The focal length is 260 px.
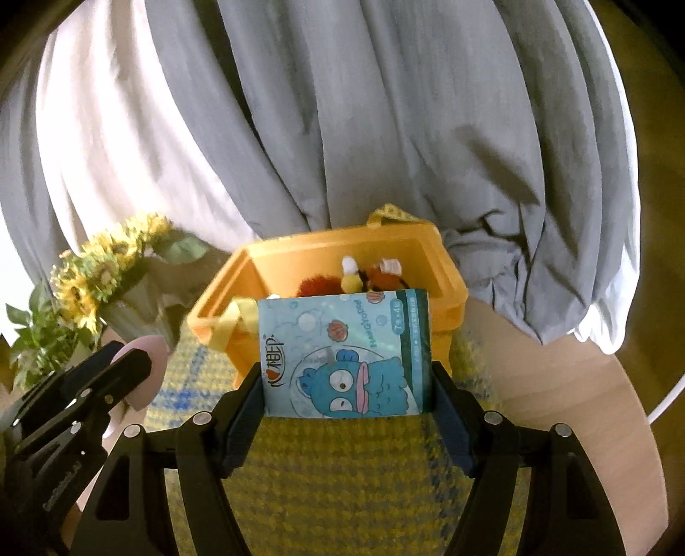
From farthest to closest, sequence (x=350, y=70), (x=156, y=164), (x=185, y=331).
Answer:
1. (x=185, y=331)
2. (x=156, y=164)
3. (x=350, y=70)

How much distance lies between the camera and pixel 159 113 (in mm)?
314

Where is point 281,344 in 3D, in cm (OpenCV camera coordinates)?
(-2.6, 1.9, 9.9)

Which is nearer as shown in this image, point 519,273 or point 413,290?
point 413,290

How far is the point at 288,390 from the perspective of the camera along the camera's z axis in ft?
0.317

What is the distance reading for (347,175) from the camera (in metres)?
0.347

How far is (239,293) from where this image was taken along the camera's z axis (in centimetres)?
35.2

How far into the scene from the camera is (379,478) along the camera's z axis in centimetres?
22.3

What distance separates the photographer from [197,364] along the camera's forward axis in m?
0.391

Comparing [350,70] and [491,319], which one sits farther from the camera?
[491,319]

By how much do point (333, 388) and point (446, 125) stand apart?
1.109 ft

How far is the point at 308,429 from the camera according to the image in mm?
285

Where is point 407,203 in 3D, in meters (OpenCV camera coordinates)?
(0.096, -0.142, 0.390)

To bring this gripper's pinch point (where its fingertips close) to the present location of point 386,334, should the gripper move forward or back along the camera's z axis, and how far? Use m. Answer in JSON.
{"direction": "back", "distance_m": 0.033}

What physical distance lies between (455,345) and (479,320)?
0.078 m

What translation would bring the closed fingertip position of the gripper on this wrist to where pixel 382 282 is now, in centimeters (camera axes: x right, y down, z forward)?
(4.2, -5.1, 18.2)

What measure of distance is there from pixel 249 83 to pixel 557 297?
21.15 inches

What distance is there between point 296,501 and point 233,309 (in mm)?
213

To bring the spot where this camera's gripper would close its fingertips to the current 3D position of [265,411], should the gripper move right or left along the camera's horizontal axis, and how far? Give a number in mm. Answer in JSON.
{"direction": "left", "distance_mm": 34}

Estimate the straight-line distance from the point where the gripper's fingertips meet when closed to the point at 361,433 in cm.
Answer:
18.9

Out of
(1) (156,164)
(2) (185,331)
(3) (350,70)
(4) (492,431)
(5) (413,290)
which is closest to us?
(4) (492,431)

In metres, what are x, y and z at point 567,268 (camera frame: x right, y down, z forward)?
(0.296, -0.035, 0.262)

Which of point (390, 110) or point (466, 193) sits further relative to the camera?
point (466, 193)

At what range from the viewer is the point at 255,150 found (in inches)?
12.97

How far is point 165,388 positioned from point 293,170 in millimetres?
414

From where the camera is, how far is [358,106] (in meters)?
0.275

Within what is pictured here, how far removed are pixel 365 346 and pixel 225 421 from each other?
56 millimetres
